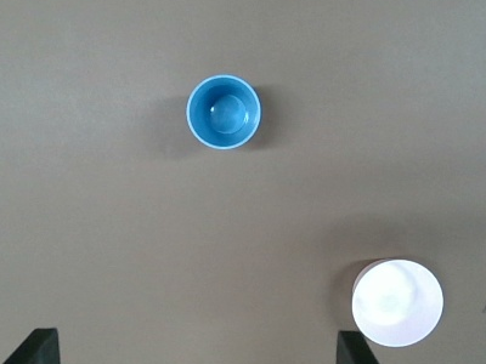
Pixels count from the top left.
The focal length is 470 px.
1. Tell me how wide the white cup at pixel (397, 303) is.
about 12.2 cm
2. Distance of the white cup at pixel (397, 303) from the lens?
about 65.4 cm
